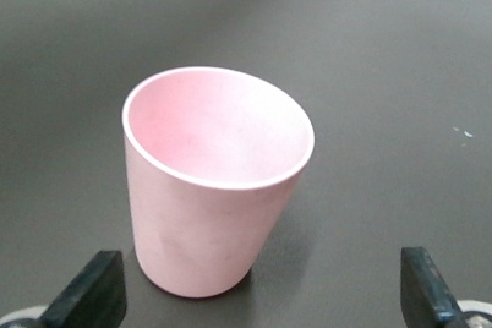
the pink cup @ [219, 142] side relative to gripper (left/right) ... Left.
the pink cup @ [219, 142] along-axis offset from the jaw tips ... 7 cm.
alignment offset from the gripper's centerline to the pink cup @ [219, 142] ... Left: 3 cm and up: 4 cm.
